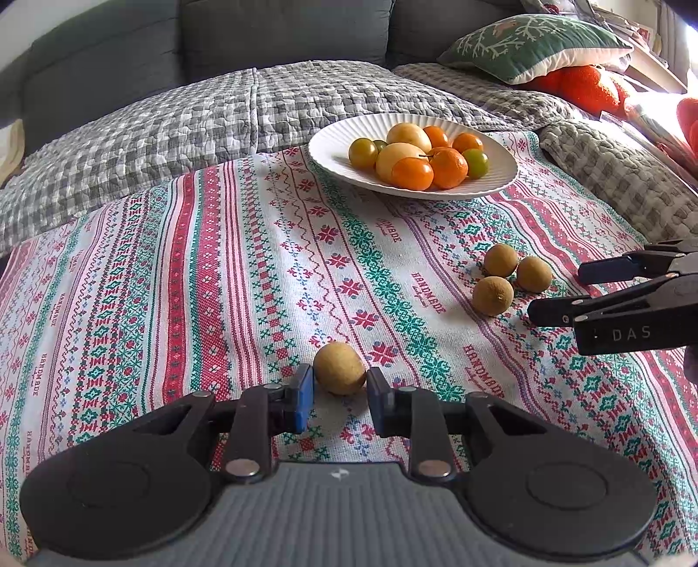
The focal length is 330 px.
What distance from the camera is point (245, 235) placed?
256 millimetres

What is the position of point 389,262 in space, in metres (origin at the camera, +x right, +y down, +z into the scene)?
(0.036, -0.026, 0.236)

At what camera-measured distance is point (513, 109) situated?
15.71 inches

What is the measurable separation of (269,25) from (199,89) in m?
0.27

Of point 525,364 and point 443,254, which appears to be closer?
point 525,364

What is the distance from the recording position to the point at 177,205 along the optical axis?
302 mm

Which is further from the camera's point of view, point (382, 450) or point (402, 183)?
point (402, 183)

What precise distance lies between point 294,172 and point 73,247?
270mm

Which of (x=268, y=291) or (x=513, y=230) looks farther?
(x=513, y=230)

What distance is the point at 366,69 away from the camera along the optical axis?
60.8 cm

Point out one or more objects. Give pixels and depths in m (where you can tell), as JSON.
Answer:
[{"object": "green pillow", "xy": [532, 44]}, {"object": "white ribbed plate", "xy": [331, 158]}, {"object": "grey sofa", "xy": [279, 34], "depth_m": 0.608}]

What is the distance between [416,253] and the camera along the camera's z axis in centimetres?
23.9

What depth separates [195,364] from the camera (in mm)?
178

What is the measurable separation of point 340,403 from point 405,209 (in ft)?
0.60

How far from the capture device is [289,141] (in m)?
0.36

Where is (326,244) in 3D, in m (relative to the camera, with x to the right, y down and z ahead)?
(-0.010, -0.042, 0.249)

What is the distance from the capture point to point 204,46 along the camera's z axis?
1.975 feet

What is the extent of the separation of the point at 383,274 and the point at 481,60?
1.917 feet
